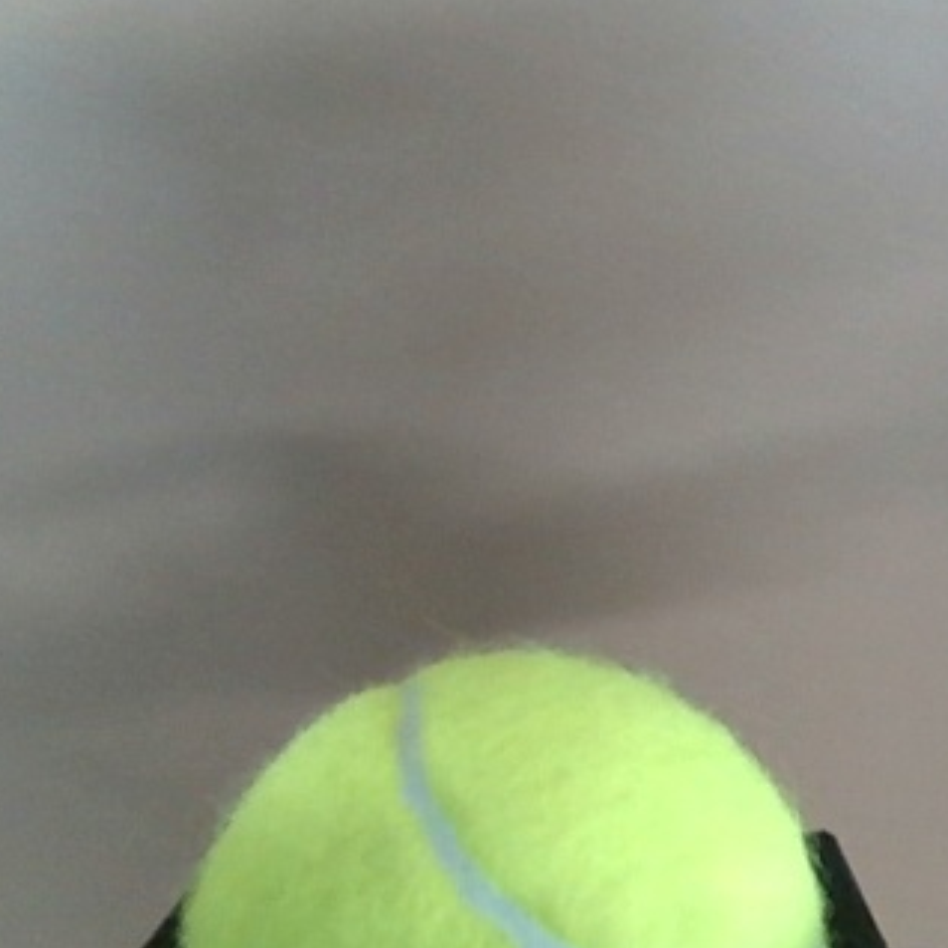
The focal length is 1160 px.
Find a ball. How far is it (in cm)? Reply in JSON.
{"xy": [502, 928], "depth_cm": 10.0}
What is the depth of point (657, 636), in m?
0.280
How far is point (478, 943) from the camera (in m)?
0.100
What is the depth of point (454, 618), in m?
0.280
